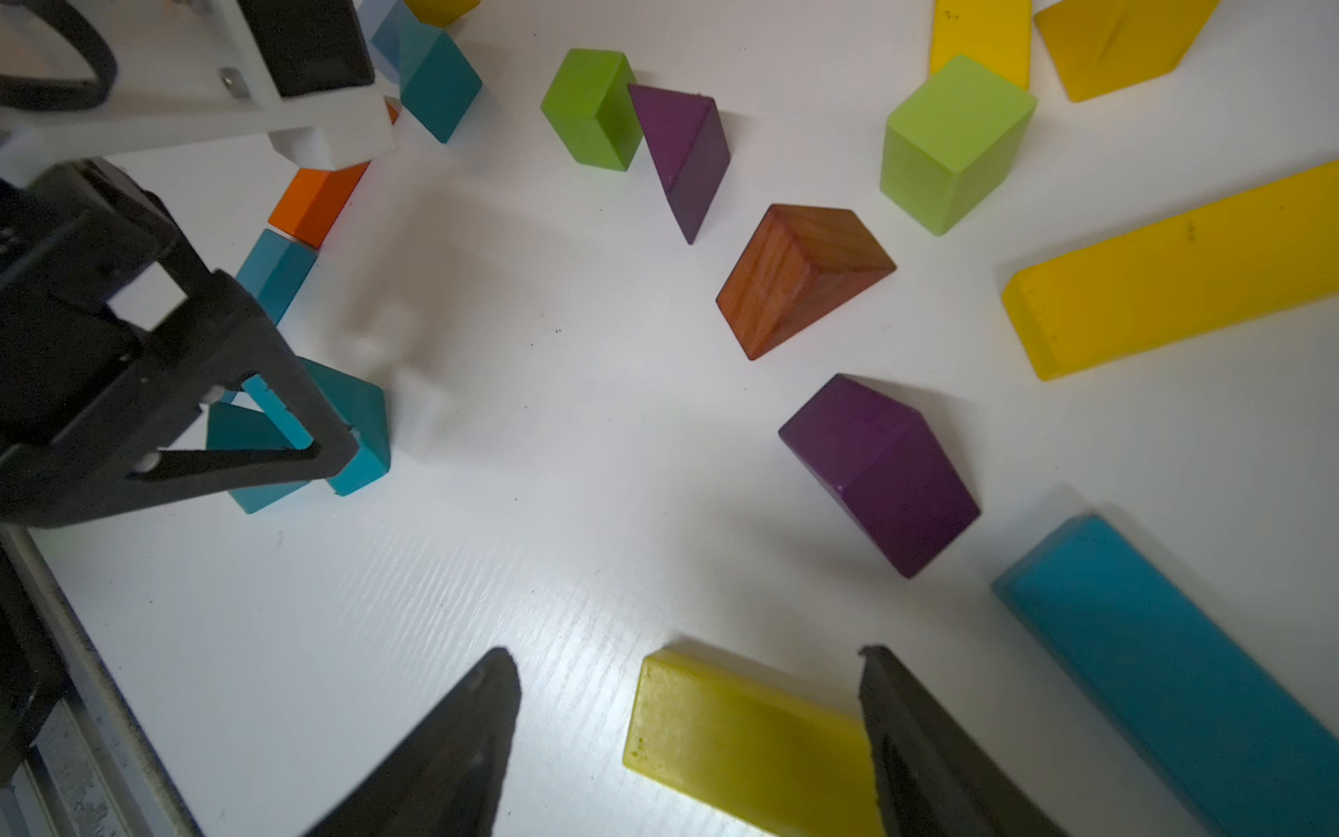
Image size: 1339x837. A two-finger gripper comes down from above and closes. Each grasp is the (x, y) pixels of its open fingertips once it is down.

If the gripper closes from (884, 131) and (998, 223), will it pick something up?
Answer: Yes

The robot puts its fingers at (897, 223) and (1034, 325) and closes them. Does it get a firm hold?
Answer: No

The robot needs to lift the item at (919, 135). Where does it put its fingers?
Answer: [[849, 123], [1052, 231]]

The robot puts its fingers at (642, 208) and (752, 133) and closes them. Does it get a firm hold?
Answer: Yes

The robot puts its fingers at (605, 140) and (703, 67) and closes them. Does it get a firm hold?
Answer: No

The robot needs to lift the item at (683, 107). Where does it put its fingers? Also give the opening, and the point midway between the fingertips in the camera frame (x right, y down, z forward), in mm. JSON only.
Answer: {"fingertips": [[640, 194], [752, 135]], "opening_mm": 51, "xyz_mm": [6, -95, 196]}

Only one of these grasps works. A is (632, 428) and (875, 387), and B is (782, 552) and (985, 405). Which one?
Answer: B

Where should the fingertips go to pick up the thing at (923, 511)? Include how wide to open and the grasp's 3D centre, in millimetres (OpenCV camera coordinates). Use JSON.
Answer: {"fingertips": [[806, 529], [935, 408]], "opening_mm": 52, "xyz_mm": [59, 17, 145]}

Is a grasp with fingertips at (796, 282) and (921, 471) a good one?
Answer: No

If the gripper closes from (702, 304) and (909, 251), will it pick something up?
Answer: No

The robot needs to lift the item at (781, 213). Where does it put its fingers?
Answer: [[750, 208], [859, 363]]

